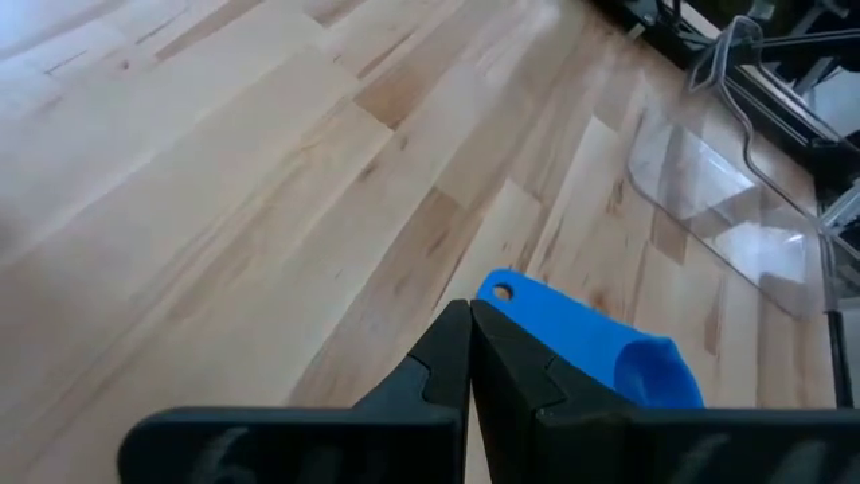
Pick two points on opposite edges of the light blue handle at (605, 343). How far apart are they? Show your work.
Physical span ≈ 13.5 cm
Edge pixels: (487, 278), (702, 398)
Span in pixels = √((702 − 487)² + (398 − 278)²) = 246 px
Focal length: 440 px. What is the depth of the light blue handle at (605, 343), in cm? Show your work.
Distance = focal length × physical span ÷ span in pixels = 440 × 13.5 ÷ 246 = 24.1 cm
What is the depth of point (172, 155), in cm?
24.3
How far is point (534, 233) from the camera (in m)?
0.33
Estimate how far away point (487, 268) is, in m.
0.30
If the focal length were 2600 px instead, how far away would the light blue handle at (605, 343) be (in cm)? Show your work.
Distance = focal length × physical span ÷ span in pixels = 2600 × 13.5 ÷ 246 = 142.7 cm
